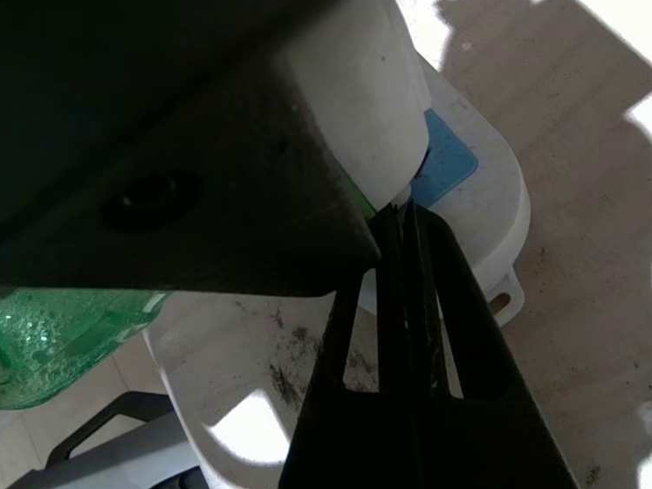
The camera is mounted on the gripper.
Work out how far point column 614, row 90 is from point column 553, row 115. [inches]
They're about 0.7in apart.
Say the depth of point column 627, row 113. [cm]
It's about 15.8cm away.
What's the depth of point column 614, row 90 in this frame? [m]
Around 0.161m.
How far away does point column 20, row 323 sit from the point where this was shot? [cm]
The camera is 9.5cm from point column 20, row 323.
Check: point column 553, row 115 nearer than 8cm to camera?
nope
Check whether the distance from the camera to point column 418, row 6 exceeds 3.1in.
yep
